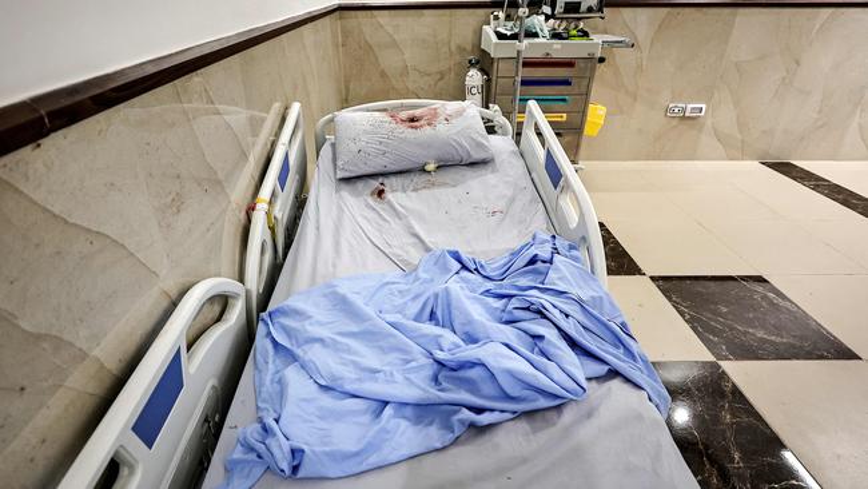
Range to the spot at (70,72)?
85.2 cm
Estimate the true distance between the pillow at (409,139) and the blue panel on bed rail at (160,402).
131.2 cm
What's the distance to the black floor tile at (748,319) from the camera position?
196.5 cm
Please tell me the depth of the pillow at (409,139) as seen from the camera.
200.8 cm
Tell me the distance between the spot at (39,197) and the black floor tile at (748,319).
210.0 cm
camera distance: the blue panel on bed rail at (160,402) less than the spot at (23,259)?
No
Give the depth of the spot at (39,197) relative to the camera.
79.2 cm
